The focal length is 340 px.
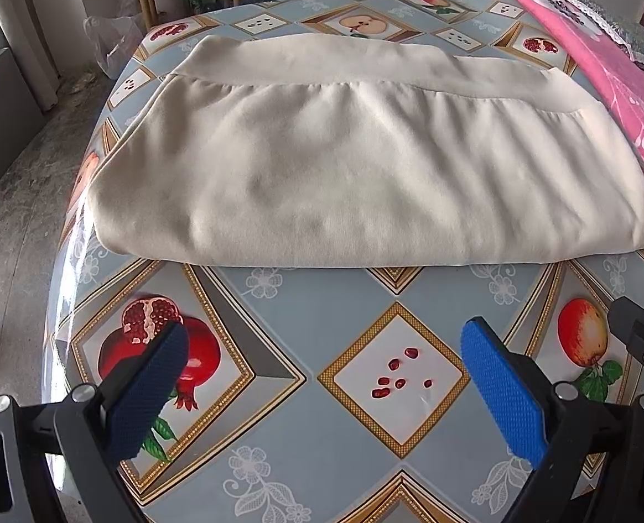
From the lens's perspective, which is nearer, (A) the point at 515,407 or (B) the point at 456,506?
(A) the point at 515,407

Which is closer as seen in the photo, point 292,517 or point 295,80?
point 292,517

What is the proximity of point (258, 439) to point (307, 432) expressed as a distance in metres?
0.027

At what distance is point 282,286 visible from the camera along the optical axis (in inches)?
8.36

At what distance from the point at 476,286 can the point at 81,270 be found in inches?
11.27

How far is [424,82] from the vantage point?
0.868ft

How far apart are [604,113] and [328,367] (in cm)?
39.8

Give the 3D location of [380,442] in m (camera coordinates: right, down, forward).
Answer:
(0.032, 0.100, 0.168)

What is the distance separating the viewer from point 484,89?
0.895ft

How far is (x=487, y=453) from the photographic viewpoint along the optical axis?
0.161 m

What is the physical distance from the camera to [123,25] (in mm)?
970

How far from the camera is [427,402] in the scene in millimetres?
178

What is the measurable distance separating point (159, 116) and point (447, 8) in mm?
547

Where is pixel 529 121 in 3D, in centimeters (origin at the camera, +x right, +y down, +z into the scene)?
(19.0, -12.3, 24.9)

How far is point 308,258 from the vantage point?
202mm

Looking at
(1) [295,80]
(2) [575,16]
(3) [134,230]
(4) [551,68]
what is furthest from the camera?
(2) [575,16]

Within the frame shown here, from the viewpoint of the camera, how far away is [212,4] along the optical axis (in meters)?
1.352

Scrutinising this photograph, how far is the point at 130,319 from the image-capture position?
7.72 inches

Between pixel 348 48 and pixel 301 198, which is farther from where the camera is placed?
pixel 348 48

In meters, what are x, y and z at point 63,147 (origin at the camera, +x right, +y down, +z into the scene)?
(-0.931, -0.380, 0.911)

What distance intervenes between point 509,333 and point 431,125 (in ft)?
0.549

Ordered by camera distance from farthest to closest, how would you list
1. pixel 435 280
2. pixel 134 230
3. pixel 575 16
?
pixel 575 16
pixel 435 280
pixel 134 230

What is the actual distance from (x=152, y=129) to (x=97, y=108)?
1166 mm
